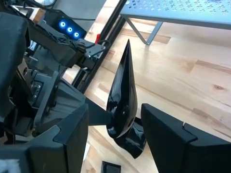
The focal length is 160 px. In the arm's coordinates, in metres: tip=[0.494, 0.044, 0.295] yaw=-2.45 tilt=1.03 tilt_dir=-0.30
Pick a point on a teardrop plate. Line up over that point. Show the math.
Teardrop plate: at (122, 98)
Spot straight below the gripper: (208, 142)
Gap right in the image ≈ -0.019 m
Gap up in the image ≈ 0.024 m
Image right, in the arm's axes = (cos(yaw), sin(yaw)) = (cos(-2.45), sin(-2.45)) = (-0.770, -0.638)
Image up, in the arm's axes = (-sin(yaw), cos(yaw)) = (0.638, -0.770)
Move = gap right × image right + gap up × image up = -0.019 × (-0.770, -0.638) + 0.024 × (0.638, -0.770) = (0.030, -0.006) m
New position = tip + move = (0.494, 0.044) + (0.030, -0.006) = (0.524, 0.038) m
Distance to move = √(0.030² + (-0.006)²) = 0.031 m
Lined up before the move (within 0.02 m)? 0.031 ≥ 0.02, so no
